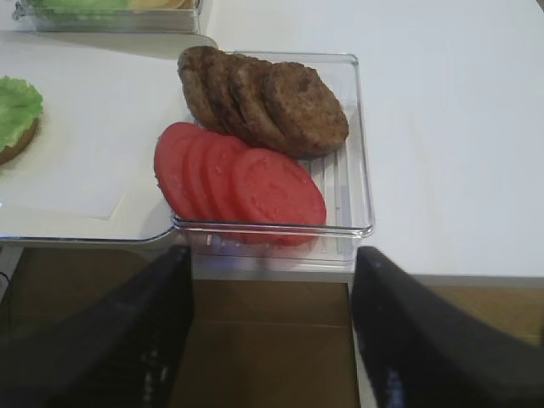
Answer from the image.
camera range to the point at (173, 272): 10.2 cm
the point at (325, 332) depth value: 109.2 cm
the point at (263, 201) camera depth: 29.2 cm
